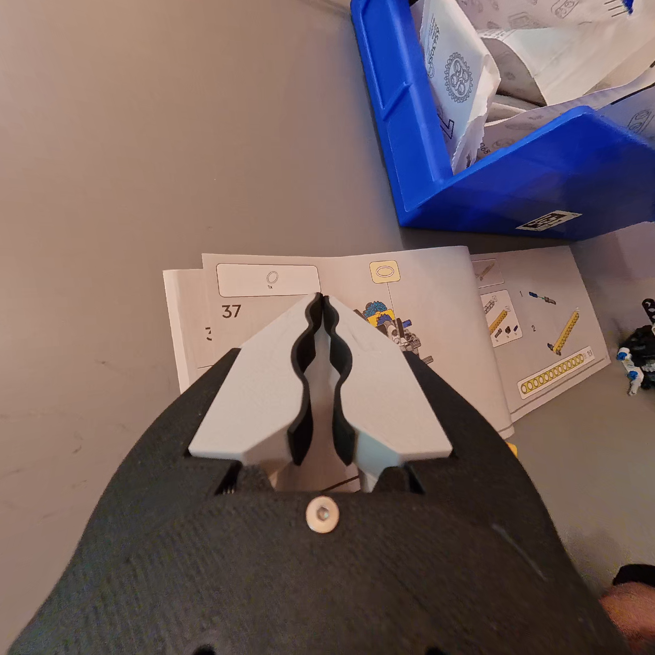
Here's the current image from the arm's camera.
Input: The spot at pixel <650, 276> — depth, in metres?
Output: 0.377 metres.
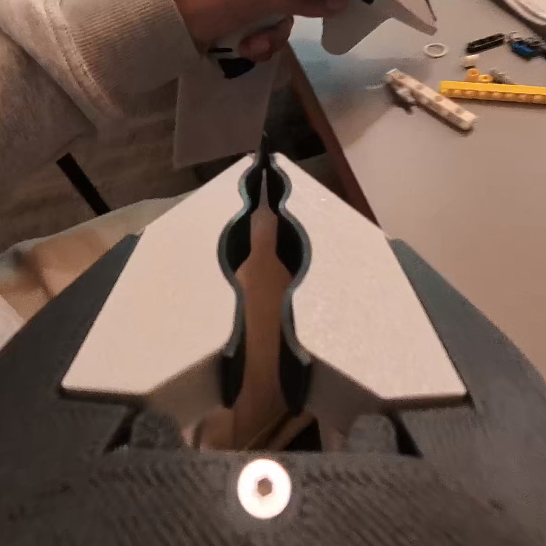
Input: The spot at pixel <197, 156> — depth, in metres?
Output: 0.890 metres.
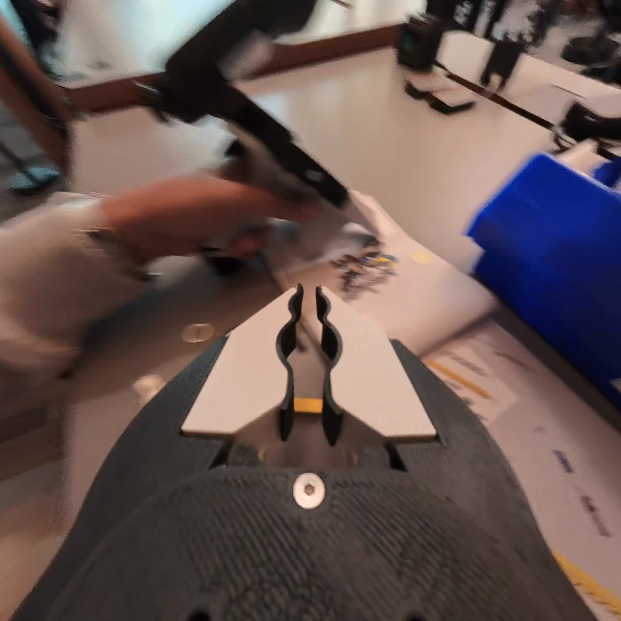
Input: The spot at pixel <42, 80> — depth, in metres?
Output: 1.169 metres.
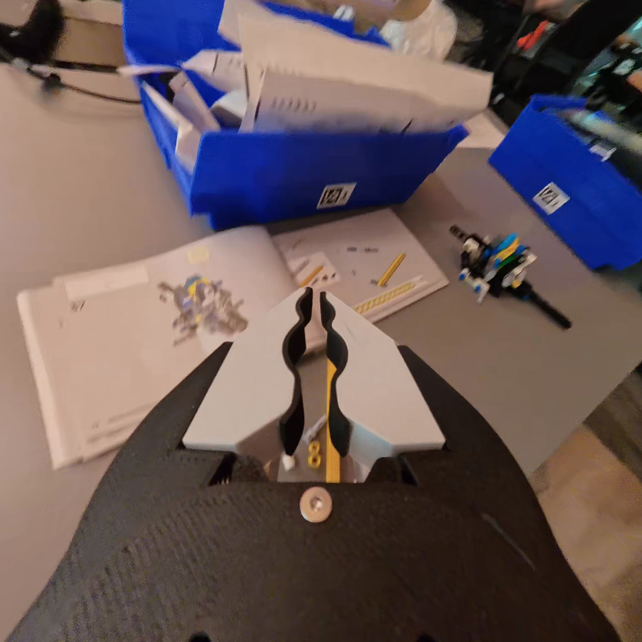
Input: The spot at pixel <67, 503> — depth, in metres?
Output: 0.153 metres.
